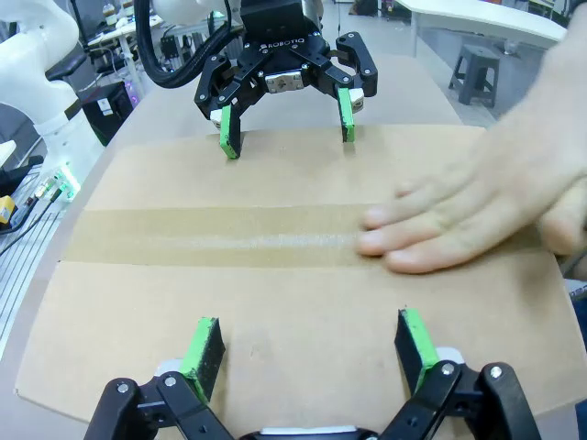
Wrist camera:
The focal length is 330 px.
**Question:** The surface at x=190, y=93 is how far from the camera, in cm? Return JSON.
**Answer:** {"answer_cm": 59.9}

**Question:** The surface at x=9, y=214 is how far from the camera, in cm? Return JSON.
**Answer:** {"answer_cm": 59.6}

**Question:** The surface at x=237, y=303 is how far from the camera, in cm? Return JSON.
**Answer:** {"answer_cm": 15.9}

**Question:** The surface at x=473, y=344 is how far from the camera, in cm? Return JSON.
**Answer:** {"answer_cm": 13.2}

